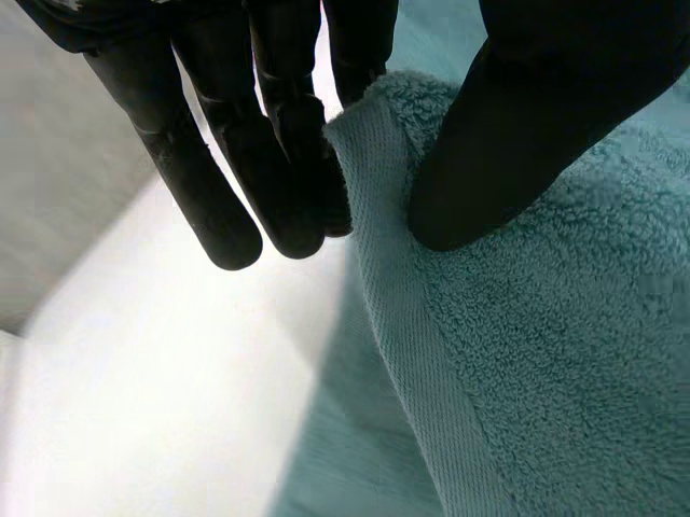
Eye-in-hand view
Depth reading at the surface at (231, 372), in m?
0.268 m
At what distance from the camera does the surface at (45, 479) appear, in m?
0.327 m
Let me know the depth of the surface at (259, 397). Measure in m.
0.241 m
